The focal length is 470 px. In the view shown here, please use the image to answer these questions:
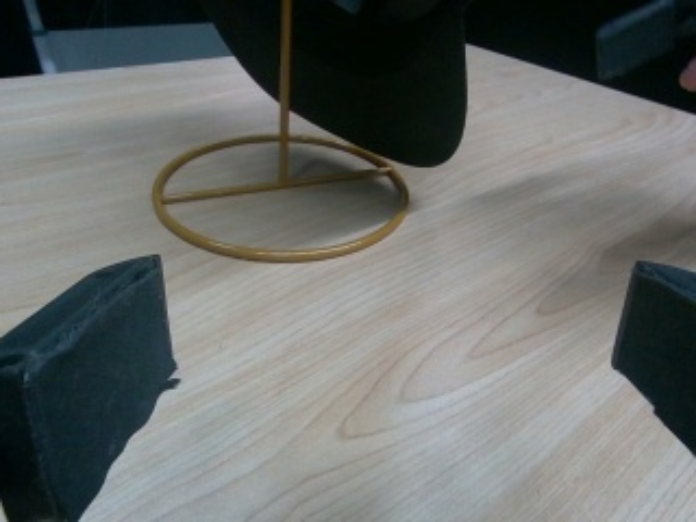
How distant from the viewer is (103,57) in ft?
5.107

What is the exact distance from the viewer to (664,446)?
171mm

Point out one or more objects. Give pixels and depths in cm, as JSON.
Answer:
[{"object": "cap", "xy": [366, 77], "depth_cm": 24.3}, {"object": "stand", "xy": [281, 199], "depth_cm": 29.4}]

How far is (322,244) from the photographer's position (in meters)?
0.258

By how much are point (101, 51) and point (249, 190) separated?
5.222 ft

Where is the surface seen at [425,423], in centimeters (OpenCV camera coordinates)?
(2.8, 5.9, 17.2)

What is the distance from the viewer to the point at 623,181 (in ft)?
1.165

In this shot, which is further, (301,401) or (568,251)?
(568,251)

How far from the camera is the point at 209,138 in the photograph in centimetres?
36.4

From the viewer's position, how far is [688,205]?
332 mm

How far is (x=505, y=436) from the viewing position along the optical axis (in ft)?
0.559

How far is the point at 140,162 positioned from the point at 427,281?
0.216m

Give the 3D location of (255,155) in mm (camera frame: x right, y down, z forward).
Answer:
(-67, -77, 344)

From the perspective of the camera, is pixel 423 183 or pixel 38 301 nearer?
pixel 38 301

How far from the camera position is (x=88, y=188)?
29.0cm

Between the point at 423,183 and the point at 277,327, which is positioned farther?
the point at 423,183

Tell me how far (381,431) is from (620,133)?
0.408 metres

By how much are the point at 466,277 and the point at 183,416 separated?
15.0 cm
